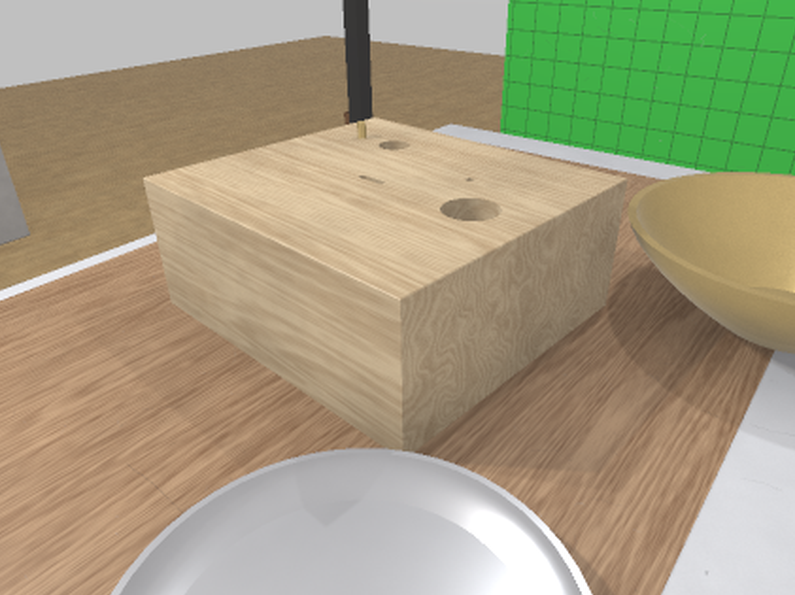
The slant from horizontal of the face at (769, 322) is 48°.
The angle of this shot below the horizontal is 30°.
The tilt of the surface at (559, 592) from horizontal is 40°.
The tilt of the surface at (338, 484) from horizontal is 33°.
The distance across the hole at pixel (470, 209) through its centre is 30 mm.
